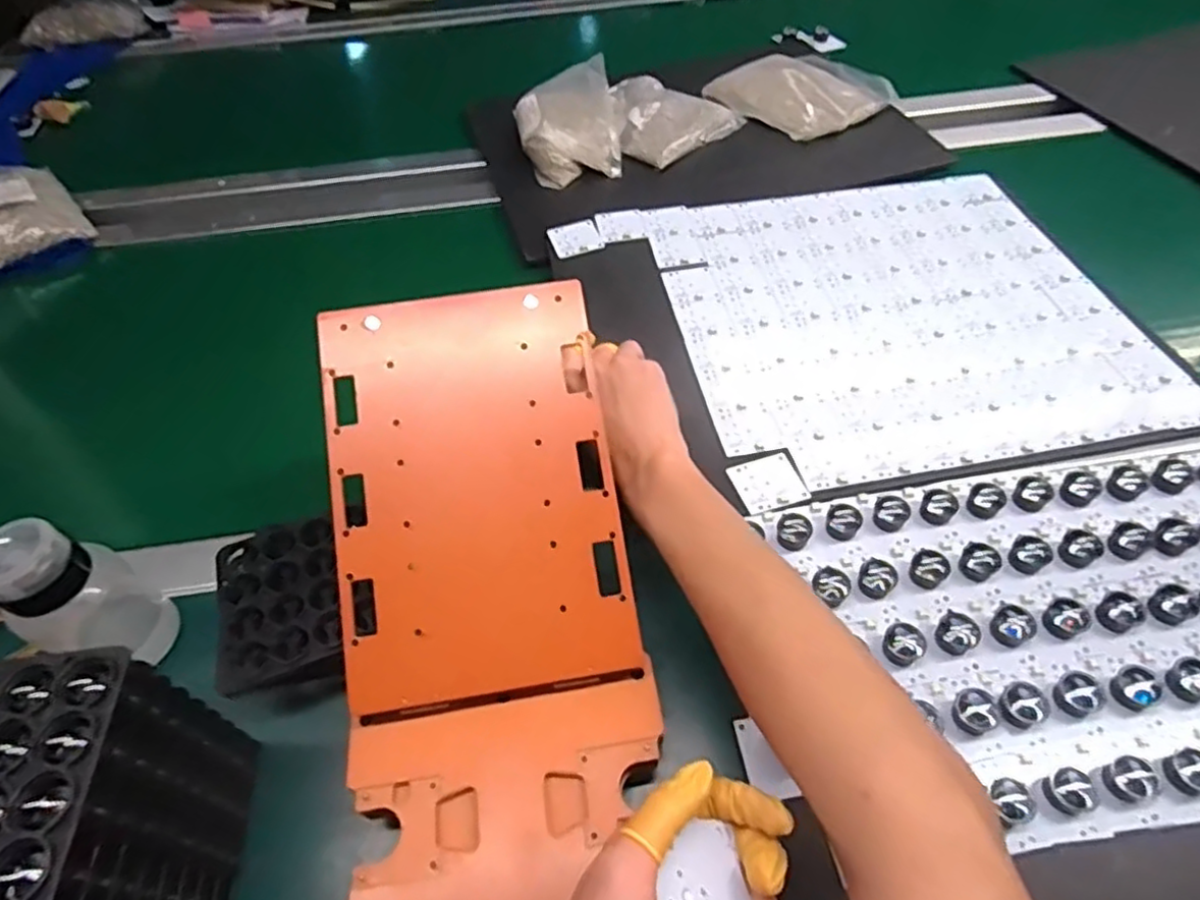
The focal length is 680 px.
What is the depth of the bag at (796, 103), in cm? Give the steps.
Opposite edges: (703, 88), (890, 103)
Physical size ≈ 22.6 cm
Apparent size = √((890 - 703)² + (103 - 88)²) = 188 px
Distance = focal length · physical size / apparent size = 680 · 22.6 / 188 = 81.7 cm
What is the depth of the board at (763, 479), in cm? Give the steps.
Opposite edges: (737, 493), (799, 474)
Physical size ≈ 4.7 cm
Apparent size = √((799 - 737)² + (493 - 474)²) = 65 px
Distance = focal length · physical size / apparent size = 680 · 4.7 / 65 = 49.2 cm
